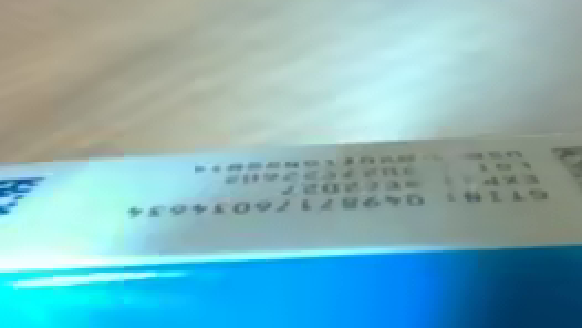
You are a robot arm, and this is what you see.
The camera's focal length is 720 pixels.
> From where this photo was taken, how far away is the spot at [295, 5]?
about 28.2 cm
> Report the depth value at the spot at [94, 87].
about 30.5 cm
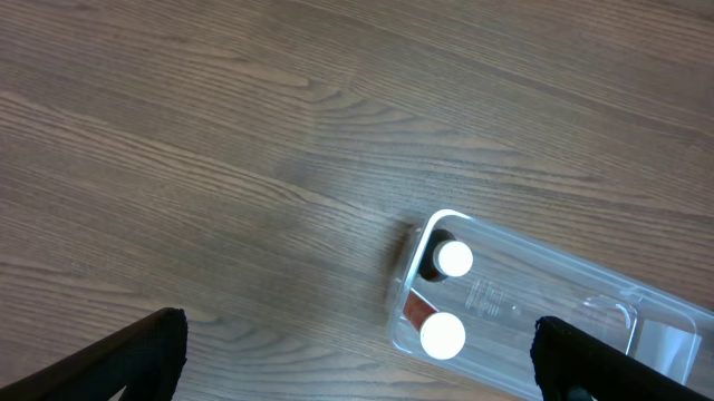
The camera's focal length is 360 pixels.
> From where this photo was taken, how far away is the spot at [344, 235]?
about 40.8 cm
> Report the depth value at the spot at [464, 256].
about 30.0 cm
